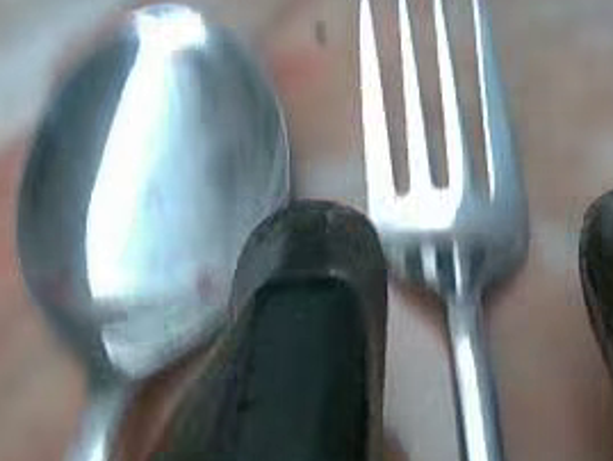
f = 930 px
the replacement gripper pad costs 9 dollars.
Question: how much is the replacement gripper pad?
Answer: 9 dollars

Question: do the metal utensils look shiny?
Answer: yes, they're shiny and reflecting light.

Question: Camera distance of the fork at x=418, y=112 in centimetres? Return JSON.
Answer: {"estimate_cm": 14.3}

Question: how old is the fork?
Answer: i can't tell the fork's age from a photo.

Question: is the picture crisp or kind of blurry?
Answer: kind of blurry

